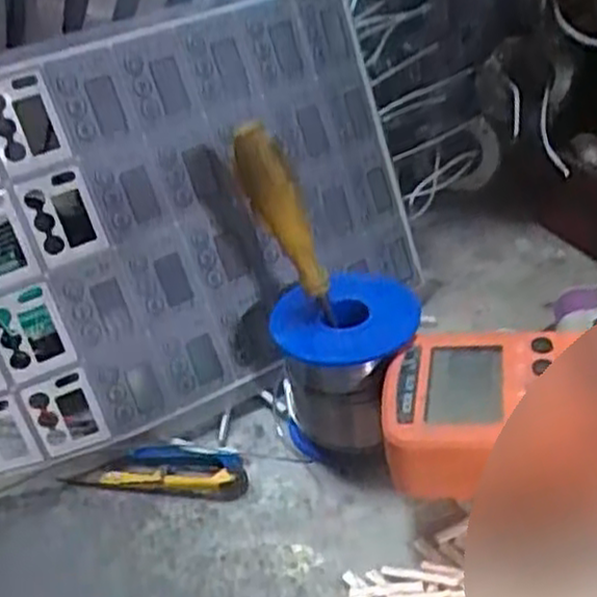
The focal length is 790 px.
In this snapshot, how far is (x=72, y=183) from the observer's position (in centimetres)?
34.1

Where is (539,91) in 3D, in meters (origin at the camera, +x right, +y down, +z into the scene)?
(0.151, -0.130, 0.498)

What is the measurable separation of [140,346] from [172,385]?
0.024 m

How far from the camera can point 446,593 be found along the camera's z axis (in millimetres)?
291

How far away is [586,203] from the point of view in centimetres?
46.7

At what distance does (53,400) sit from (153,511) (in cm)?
6.7

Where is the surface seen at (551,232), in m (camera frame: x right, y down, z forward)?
(0.158, -0.041, 0.491)

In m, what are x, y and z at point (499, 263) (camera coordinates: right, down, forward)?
(0.120, -0.021, 0.470)

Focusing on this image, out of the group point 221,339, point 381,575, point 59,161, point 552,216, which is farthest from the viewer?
point 552,216

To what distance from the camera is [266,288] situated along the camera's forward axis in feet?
1.299

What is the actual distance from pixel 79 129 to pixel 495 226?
27.4 cm

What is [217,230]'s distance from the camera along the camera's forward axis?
0.379 m

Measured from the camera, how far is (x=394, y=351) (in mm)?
329

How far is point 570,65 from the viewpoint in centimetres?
49.2

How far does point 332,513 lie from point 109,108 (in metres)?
0.203

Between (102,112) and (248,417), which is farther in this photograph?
(248,417)

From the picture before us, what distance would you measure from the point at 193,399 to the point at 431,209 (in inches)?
9.05

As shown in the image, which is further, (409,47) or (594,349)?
(409,47)

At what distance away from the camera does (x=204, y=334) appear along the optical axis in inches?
15.11

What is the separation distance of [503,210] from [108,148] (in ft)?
0.858

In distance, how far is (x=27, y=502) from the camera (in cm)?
36.2

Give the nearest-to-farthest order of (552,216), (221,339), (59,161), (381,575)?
(381,575) → (59,161) → (221,339) → (552,216)

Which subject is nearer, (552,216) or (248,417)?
(248,417)
